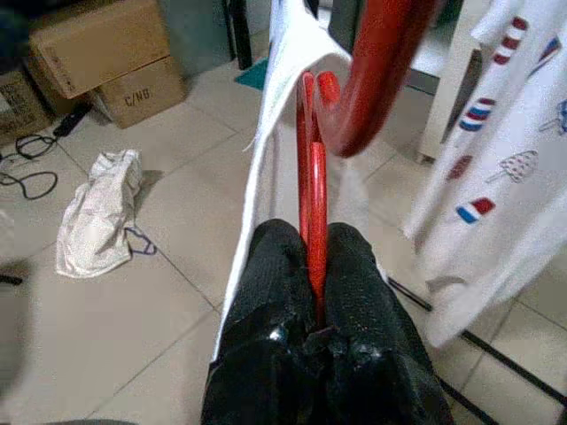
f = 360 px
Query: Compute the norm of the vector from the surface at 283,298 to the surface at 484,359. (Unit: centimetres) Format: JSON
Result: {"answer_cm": 91.4}
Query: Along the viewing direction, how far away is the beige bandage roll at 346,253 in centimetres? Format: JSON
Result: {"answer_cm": null}
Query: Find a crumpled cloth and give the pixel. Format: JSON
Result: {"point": [98, 213]}
